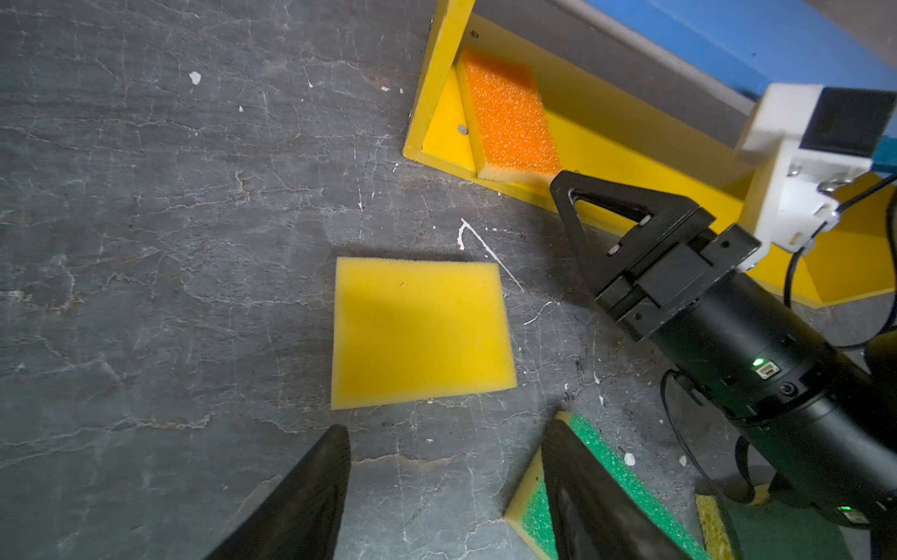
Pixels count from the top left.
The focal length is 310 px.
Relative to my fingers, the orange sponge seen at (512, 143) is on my right.
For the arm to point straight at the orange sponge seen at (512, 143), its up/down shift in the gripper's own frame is 59 millimetres up.
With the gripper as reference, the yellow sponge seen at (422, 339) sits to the left.
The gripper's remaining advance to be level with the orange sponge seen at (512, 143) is 199 millimetres.
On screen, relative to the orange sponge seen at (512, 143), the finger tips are lower.
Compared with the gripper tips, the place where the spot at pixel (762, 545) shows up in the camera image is lower.
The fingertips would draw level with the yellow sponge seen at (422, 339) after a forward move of 71 millimetres.
